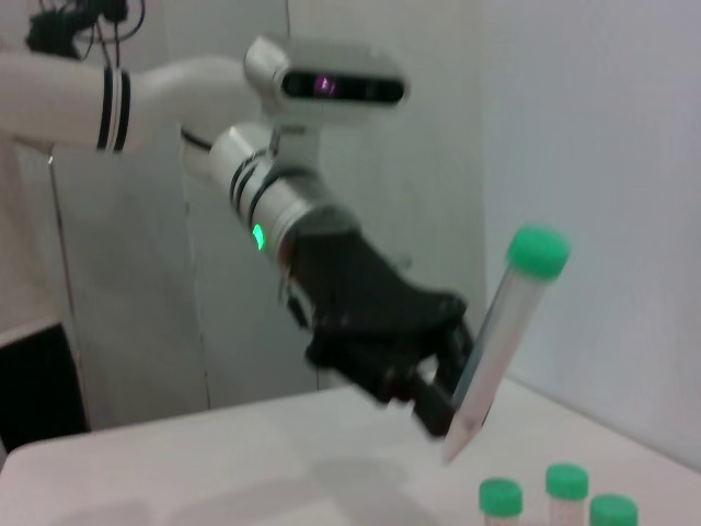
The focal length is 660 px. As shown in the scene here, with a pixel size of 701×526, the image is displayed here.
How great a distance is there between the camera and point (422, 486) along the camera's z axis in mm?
645

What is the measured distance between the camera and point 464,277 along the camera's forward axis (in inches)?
42.75

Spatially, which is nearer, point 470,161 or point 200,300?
point 470,161

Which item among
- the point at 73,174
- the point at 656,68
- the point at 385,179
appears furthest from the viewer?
the point at 73,174

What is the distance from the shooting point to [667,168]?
2.092 ft

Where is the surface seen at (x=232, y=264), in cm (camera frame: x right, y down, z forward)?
(-38.3, 0.0, 202.8)

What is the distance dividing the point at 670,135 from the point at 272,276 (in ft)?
4.949

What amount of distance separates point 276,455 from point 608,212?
446 mm

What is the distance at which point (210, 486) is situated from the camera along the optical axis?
2.187 feet

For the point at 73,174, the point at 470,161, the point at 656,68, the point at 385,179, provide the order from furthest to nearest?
the point at 73,174, the point at 385,179, the point at 470,161, the point at 656,68

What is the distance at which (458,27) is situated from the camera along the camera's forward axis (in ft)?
3.422

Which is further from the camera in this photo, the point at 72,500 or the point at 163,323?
the point at 163,323

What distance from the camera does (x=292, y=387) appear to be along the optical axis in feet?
6.816

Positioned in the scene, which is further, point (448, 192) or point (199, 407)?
point (199, 407)

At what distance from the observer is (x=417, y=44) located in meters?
1.184

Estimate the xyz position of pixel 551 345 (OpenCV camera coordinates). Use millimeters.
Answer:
(245, 103, 845)

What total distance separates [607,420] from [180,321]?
1522mm

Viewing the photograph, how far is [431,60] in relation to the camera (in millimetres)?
1141

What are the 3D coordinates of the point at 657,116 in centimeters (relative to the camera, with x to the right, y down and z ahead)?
(28.8, -14.2, 64.4)

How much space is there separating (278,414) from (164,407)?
4.329 ft

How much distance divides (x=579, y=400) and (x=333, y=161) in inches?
41.20

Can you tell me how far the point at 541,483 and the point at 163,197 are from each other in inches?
61.90

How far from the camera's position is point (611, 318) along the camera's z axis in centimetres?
73.0
